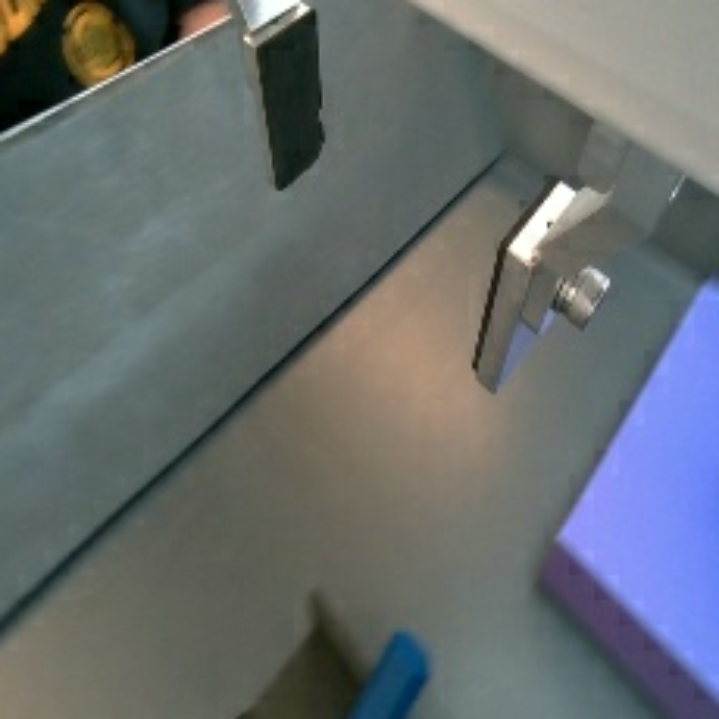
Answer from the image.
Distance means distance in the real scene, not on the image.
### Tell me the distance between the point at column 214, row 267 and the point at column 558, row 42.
36cm

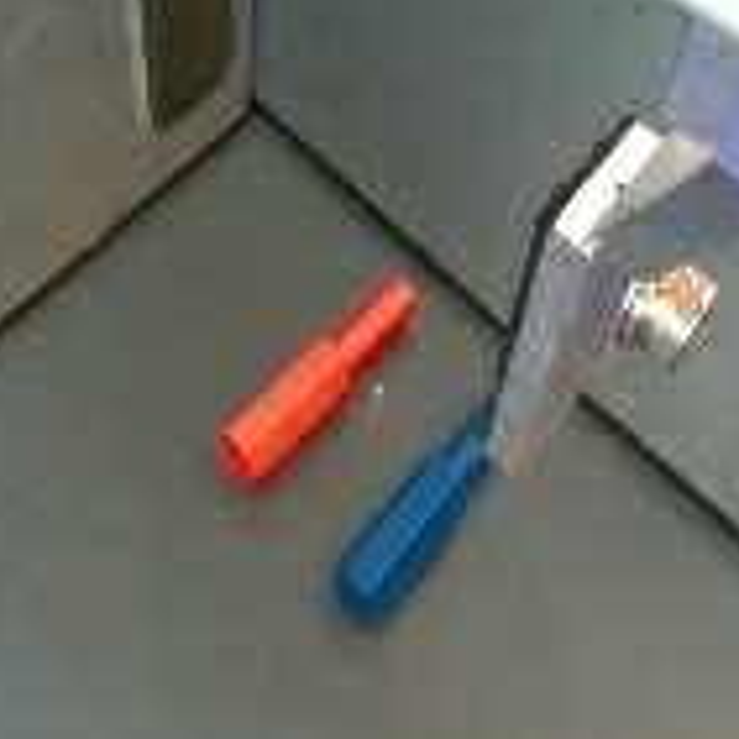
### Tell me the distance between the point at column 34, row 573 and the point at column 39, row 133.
15cm

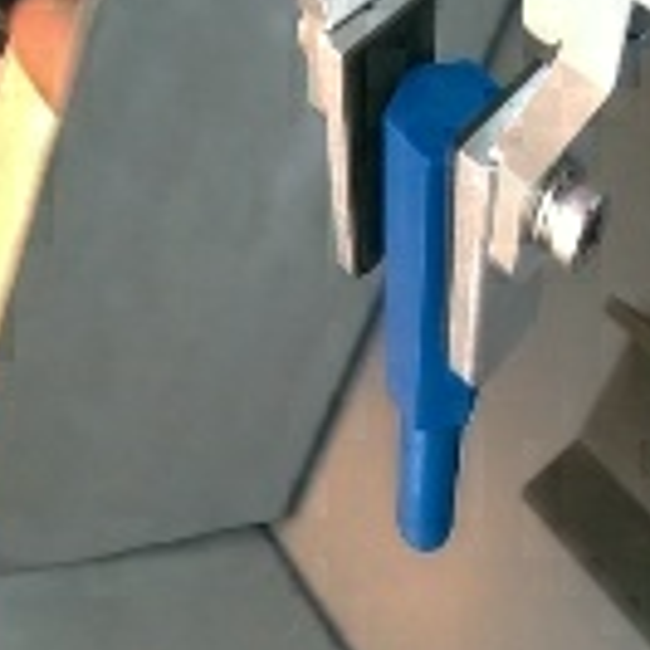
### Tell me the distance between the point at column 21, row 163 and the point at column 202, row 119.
218cm

